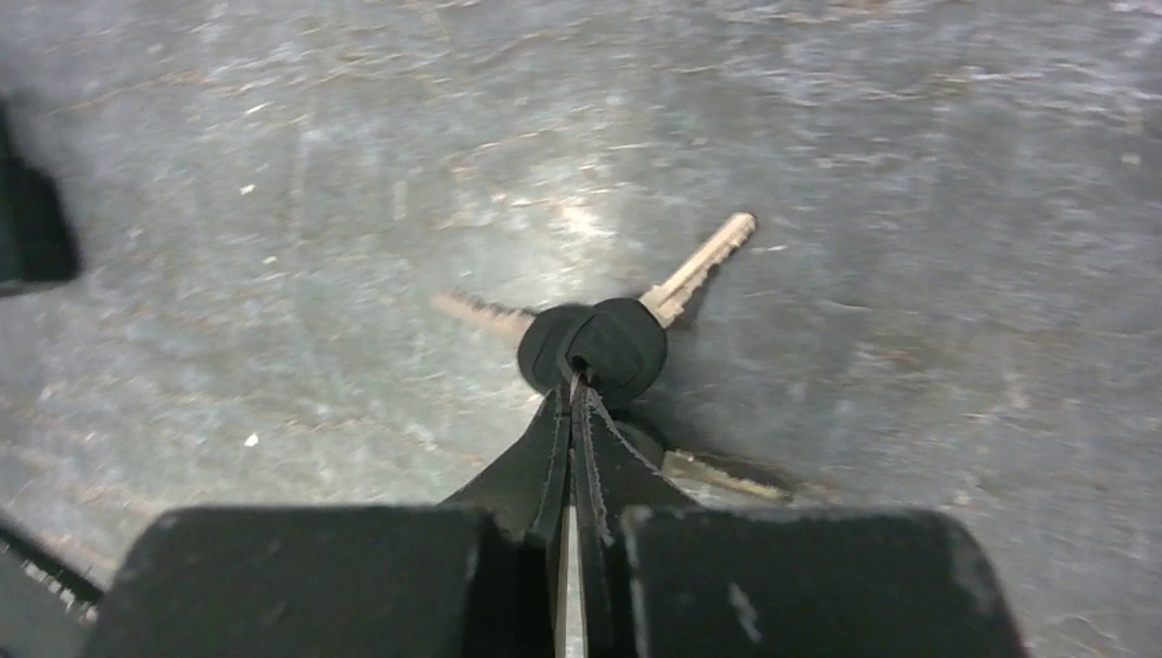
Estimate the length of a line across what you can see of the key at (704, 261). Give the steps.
Physical span ≈ 3.6 cm
Edges: (653, 313), (751, 215)
Span in pixels = √((751 − 653)² + (313 − 215)²) = 139 px
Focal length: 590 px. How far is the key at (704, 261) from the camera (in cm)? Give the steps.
Distance from the camera = focal length × physical span / span in pixels = 590 × 3.6 / 139 = 15.3 cm
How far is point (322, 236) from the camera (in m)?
0.201
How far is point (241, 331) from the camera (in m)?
0.223
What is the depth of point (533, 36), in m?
0.163
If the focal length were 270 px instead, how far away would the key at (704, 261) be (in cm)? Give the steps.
Distance from the camera = focal length × physical span / span in pixels = 270 × 3.6 / 139 = 7.0 cm
